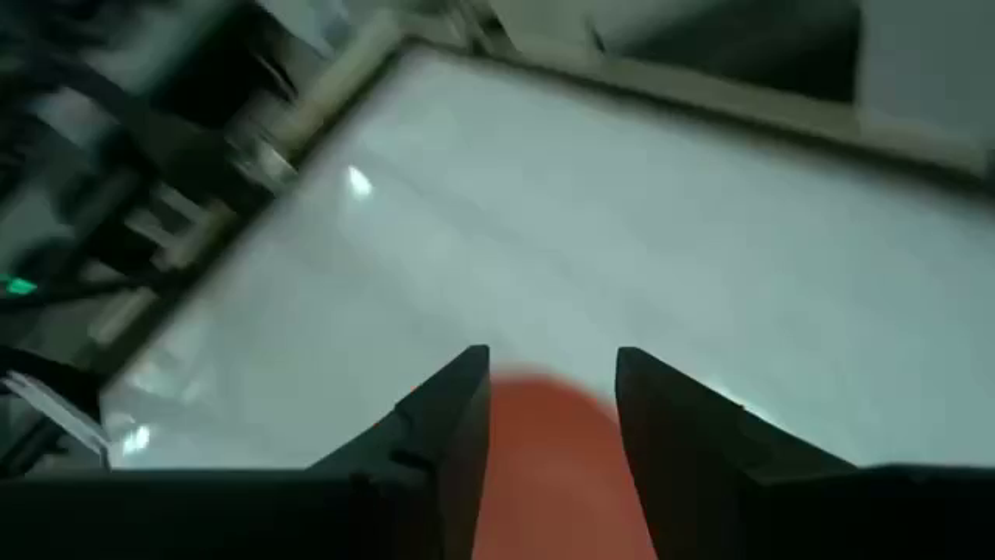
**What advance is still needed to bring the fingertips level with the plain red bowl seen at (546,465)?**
5 inches forward.

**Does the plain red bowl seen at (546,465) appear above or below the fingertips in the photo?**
In the photo, the plain red bowl seen at (546,465) is below the fingertips.

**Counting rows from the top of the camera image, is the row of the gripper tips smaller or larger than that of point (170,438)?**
The row number is smaller for the gripper tips.

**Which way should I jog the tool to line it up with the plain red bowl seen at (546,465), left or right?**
Going by the photo, right.

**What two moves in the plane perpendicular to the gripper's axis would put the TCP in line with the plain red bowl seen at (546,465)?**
Move the gripper 1 inch right and 5 inches down.

